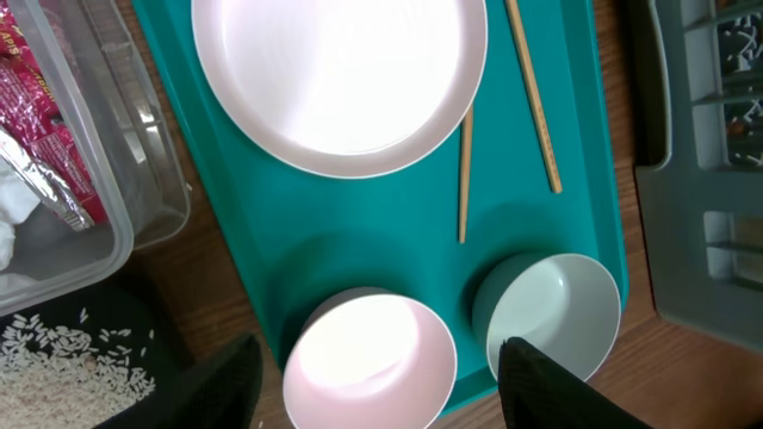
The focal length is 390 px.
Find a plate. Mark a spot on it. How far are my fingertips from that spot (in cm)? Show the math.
Where the fingertips would meet: pixel (378, 352), depth ≈ 9.5 cm
Plate: pixel (340, 78), depth ≈ 26.1 cm
Forward = object depth - fingertip depth = 26.1 - 9.5 = 16.6 cm
Right of the fingertips ≈ -2.8 cm
Down from the fingertips ≈ -12.7 cm
Total distance = √(forward² + right² + down²) = √(16.6² + (-2.8)² + (-12.7)²) = 21.1 cm
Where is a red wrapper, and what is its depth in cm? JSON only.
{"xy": [42, 103], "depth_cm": 19.6}
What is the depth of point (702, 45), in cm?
26.7
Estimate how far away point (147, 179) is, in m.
0.234
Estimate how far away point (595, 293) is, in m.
0.315
